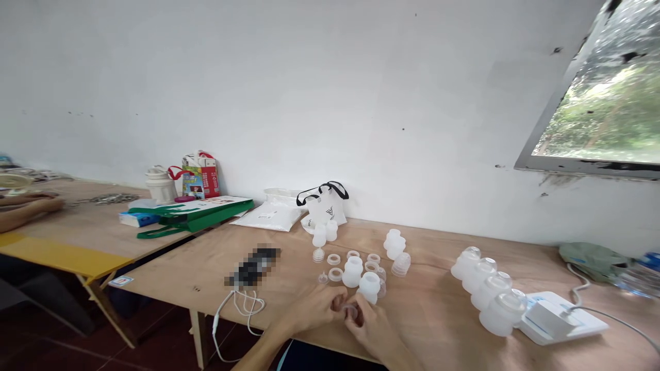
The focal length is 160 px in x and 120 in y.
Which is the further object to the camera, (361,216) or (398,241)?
(361,216)

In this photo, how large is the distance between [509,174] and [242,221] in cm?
120.2

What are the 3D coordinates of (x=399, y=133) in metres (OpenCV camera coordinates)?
(0.278, -0.305, 0.709)

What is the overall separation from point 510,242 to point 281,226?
1028 mm

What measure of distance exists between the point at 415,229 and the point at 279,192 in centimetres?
76.3

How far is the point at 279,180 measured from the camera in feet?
3.023

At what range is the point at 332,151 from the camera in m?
0.794

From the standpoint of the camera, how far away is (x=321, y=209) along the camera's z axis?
0.625 metres

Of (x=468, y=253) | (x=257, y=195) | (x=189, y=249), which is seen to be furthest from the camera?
(x=257, y=195)

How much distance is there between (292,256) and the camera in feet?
1.877

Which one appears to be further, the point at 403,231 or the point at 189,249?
the point at 403,231

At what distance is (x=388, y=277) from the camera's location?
49.3 cm

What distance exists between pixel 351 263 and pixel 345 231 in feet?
0.994

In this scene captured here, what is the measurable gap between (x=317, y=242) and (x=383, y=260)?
24.7cm

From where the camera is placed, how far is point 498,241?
757 mm

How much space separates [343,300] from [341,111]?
0.839 meters

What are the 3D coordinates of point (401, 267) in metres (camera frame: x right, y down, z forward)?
(0.204, 0.323, 0.502)

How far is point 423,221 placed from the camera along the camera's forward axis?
2.706ft

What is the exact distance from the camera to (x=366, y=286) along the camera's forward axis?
37.8 cm

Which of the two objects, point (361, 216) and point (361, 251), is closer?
point (361, 251)

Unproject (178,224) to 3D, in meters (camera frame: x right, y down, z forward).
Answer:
(-0.672, 0.213, 0.708)

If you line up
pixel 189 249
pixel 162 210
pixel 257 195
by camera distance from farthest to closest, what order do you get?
1. pixel 257 195
2. pixel 162 210
3. pixel 189 249

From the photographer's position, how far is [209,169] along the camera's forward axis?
0.894 m
